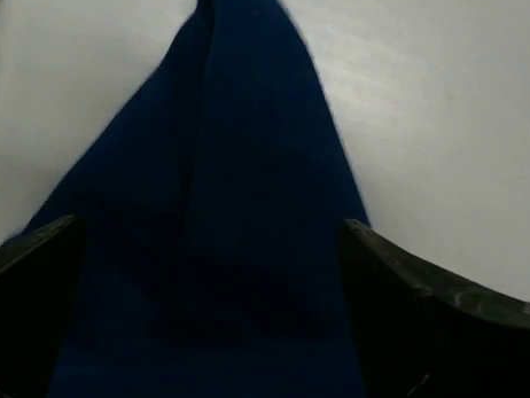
Operator: how far do the fingers have to go forward to get to the navy cloth at (x=213, y=190)
Robot: 24 mm
